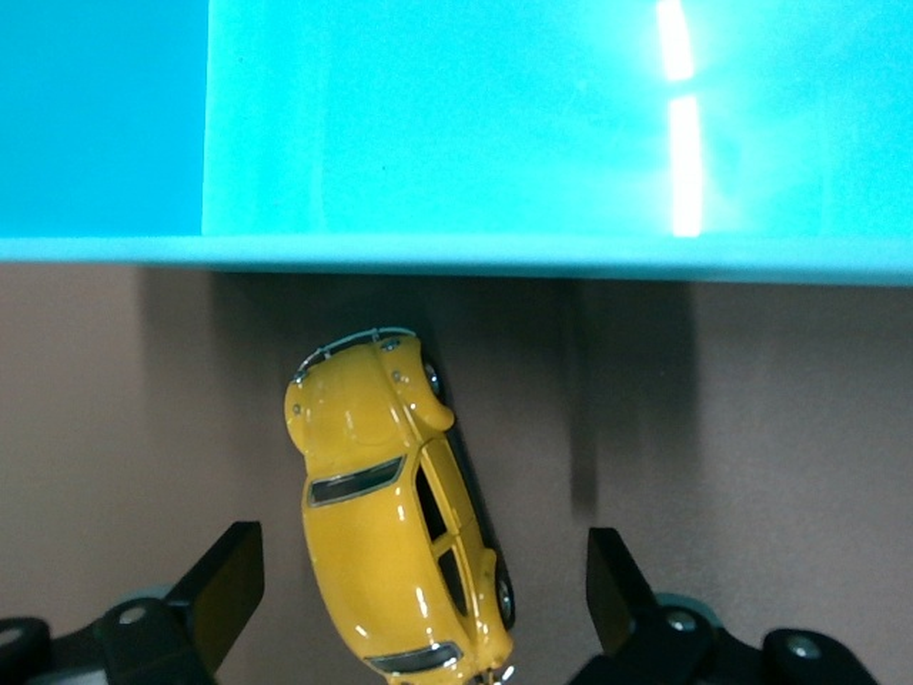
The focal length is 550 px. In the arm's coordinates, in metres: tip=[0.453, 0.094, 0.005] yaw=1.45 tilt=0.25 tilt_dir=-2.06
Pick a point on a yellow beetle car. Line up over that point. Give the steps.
Yellow beetle car: at (387, 501)
Going straight down, the gripper lands at: (426, 557)
Error right in the picture: about -0.006 m
Error up in the picture: about 0.021 m
Picture right, in the arm's axes = (cos(yaw), sin(yaw)) = (cos(1.45), sin(1.45)) = (0.121, 0.993)
Picture up, in the arm's axes = (-sin(yaw), cos(yaw)) = (-0.993, 0.121)
Move = error right * picture right + error up * picture up = -0.006 * (0.121, 0.993) + 0.021 * (-0.993, 0.121) = (-0.022, -0.003) m
Goal = tip + move = (0.453, 0.094) + (-0.022, -0.003) = (0.431, 0.091) m
Distance to move = sqrt((-0.022)^2 + (-0.003)^2) = 0.022 m
Already lined up (within 0.02 m)? 0.022 >= 0.02, so no
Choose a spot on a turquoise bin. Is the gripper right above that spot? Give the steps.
Turquoise bin: at (428, 141)
Going straight down, the gripper lands at: (426, 557)
Error right in the picture: about 0.001 m
Error up in the picture: about 0.128 m
Picture right, in the arm's axes = (cos(yaw), sin(yaw)) = (cos(1.45), sin(1.45)) = (0.121, 0.993)
Picture up, in the arm's axes = (-sin(yaw), cos(yaw)) = (-0.993, 0.121)
Move = error right * picture right + error up * picture up = 0.001 * (0.121, 0.993) + 0.128 * (-0.993, 0.121) = (-0.127, 0.016) m
Goal = tip + move = (0.453, 0.094) + (-0.127, 0.016) = (0.326, 0.110) m
Distance to move = sqrt((-0.127)^2 + 0.016^2) = 0.128 m
Lined up (within 0.02 m)? 0.128 >= 0.02, so no
